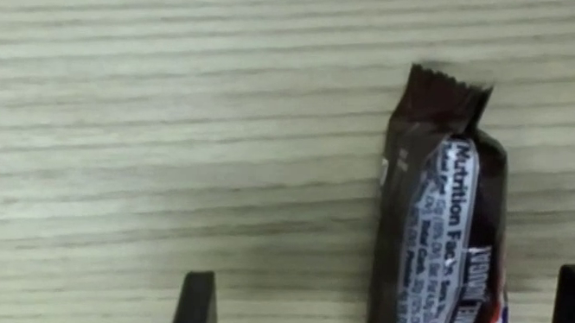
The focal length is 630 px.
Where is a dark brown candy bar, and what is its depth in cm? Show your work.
Location: (444, 247)
Edge pixels: (373, 246), (503, 250)
Apparent span = √((503 - 373)² + (250 - 246)²) = 130 px
True span ≈ 3.2 cm
Distance = focal length · true span / apparent span = 630 · 3.2 / 130 = 15.5 cm
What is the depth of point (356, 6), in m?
0.163
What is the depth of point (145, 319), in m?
0.187
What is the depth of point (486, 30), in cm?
16.4
